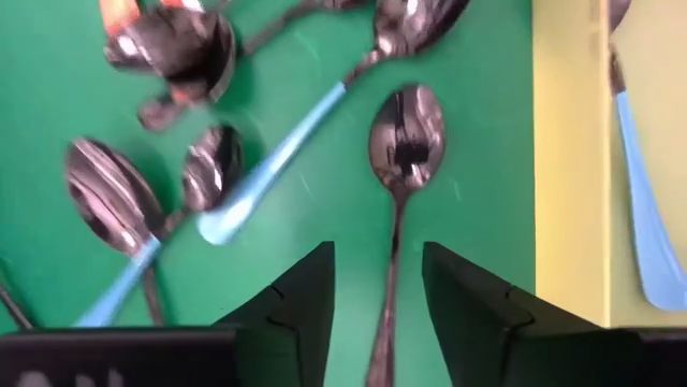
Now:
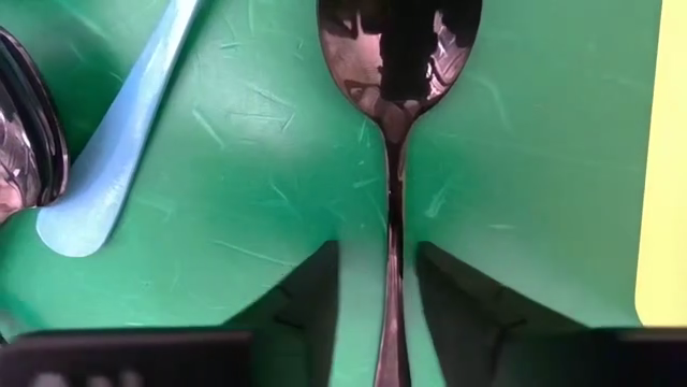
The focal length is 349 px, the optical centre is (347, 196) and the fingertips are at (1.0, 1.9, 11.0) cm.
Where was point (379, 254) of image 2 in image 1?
[383, 265]
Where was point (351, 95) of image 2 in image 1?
[379, 176]
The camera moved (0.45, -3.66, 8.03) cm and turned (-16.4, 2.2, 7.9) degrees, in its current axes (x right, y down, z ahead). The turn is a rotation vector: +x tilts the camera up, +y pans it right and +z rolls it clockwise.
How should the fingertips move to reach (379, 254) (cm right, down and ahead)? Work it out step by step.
In image 1: (383, 265)
Lens distortion: small
With the camera's turn undone = (383, 265) rotated by (16.4, -2.2, -7.9) degrees = (371, 160)
Shift in y = 160 - 254 = -94 px
Pixels from centre = 160 - 196 = -36 px
Depth = (focal length × move down - pixels from centre × move ahead) / shift = (349 × (-3.66) - (-36) × 8.03) / (-94) = (-1277.34 - (-289.08)) / (-94) = -988.26 / (-94) = 10.5 cm
Right of the camera = (x - centre x) × depth / focal length = (379 - 347) × 10.5 / 349 = 1.0 cm
Down from the camera = (y - centre y) × depth / focal length = (254 - 196) × 10.5 / 349 = 1.7 cm
Offset = (right, down, depth) - fingertips = (1.0, 1.7, 10.5) - (1.0, 1.9, 11.0) = (0.0, -0.2, -0.5) cm
If I closed now, would that point be between the fingertips? yes
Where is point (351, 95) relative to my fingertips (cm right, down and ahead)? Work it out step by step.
In image 1: (379, 176)
Lens distortion: small
With the camera's turn undone = (379, 176) rotated by (16.4, -2.2, -7.9) degrees = (357, 68)
Shift in y = 68 - 95 = -27 px
Pixels from centre = 68 - 196 = -128 px
Depth = (focal length × move down - pixels from centre × move ahead) / shift = (349 × (-3.66) - (-128) × 8.03) / (-27) = (-1277.34 - (-1027.84)) / (-27) = -249.5 / (-27) = 9.2 cm
Right of the camera = (x - centre x) × depth / focal length = (351 - 347) × 9.2 / 349 = 0.1 cm
Down from the camera = (y - centre y) × depth / focal length = (95 - 196) × 9.2 / 349 = -2.7 cm
Offset = (right, down, depth) - fingertips = (0.1, -2.7, 9.2) - (1.0, 1.9, 11.0) = (-0.9, -4.6, -1.8) cm
If I closed now, would that point be between the fingertips? no
